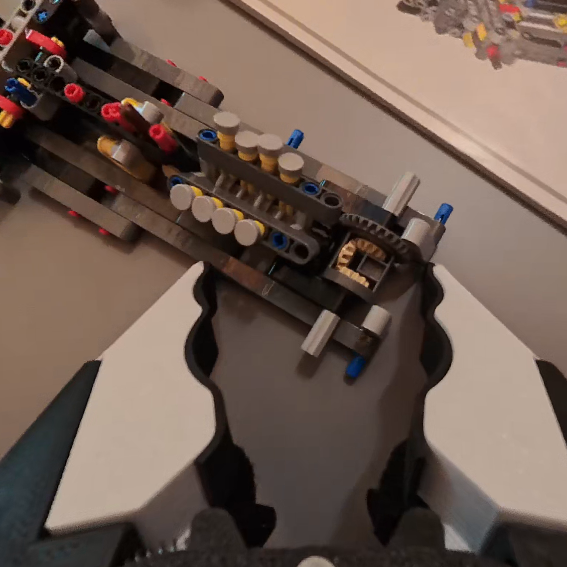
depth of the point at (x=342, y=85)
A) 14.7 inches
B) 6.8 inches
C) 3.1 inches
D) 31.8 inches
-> B
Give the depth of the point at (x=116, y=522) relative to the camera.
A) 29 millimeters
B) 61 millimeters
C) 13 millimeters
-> B
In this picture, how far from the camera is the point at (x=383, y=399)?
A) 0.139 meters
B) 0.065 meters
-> A
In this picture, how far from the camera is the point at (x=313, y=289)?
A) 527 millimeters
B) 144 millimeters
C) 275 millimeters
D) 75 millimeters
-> B
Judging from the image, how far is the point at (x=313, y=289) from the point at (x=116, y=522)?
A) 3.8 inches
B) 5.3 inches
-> A
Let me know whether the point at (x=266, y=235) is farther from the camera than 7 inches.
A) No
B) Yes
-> A
